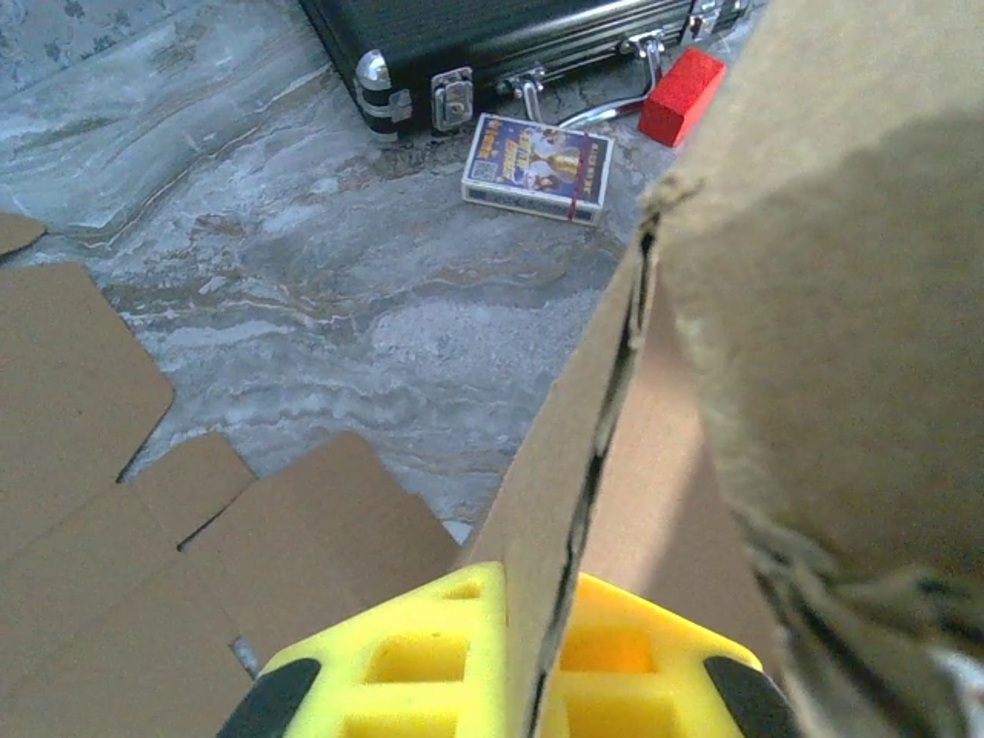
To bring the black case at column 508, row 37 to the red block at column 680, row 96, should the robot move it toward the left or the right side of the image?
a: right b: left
a
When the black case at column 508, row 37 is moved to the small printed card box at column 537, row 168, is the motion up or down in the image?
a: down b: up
a
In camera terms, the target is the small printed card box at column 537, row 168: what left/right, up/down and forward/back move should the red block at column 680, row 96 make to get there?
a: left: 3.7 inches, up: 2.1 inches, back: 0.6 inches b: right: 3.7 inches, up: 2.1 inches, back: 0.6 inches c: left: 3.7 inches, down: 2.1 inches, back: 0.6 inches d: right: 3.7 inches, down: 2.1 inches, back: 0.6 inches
c
